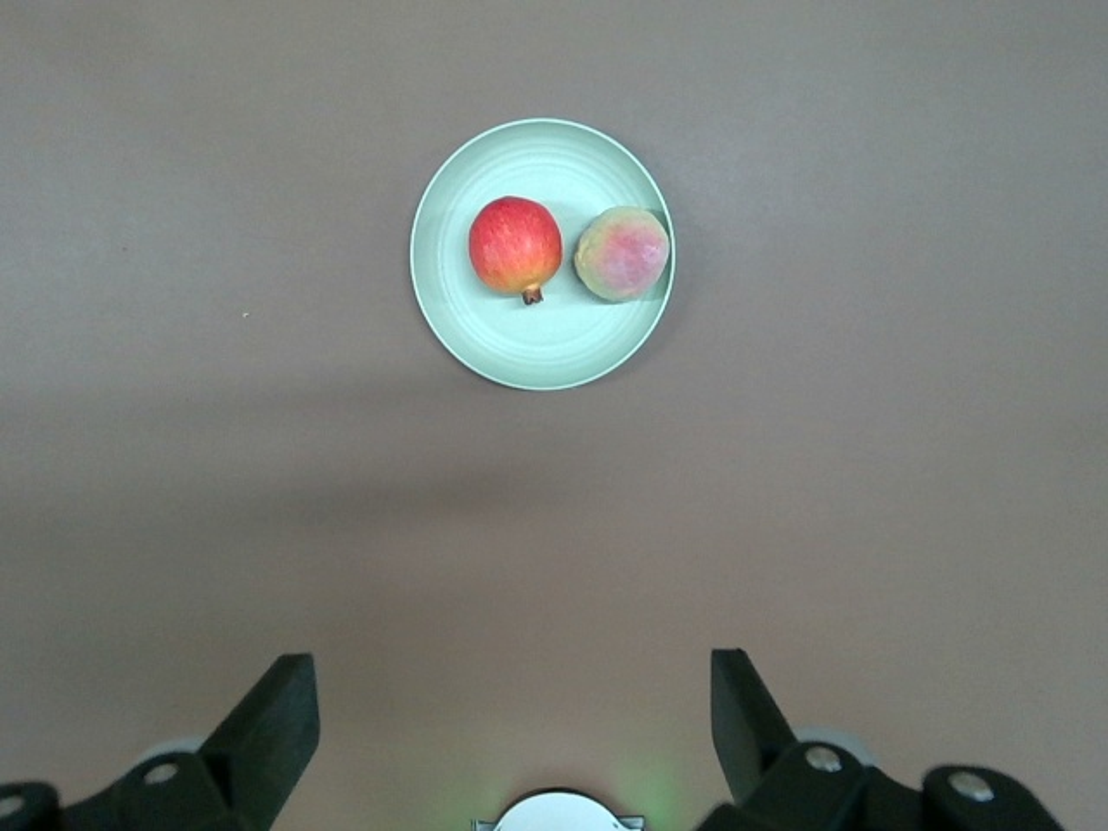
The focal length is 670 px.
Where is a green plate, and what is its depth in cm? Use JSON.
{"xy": [560, 341], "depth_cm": 59.9}
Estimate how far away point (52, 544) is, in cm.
66.1
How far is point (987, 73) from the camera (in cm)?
54.9
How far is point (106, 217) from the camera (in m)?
0.59
